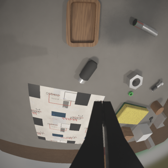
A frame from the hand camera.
1. Work out how far the tray at pixel <83, 23> is from the camera's viewpoint. Measure in cm.
Roughly 16.6 centimetres.
2. In the actual world, the bolt at pixel <157, 85> is how far from the cylinder at pixel <156, 107> in cm?
Roughly 8.9 centimetres.
3. What distance is the spot at <81, 110> from the camera at in cm?
Roughly 28.5 centimetres.
4. Which of the nut at pixel <135, 83> and the sponge at pixel <131, 113> is the camera farther from?
The sponge.
5. distance camera the plug at pixel <87, 71>
Measure in cm.
Roughly 19.9 centimetres.
6. Estimate how far from the lens the cylinder at pixel <156, 107> is. Measure in cm.
Roughly 27.2 centimetres.
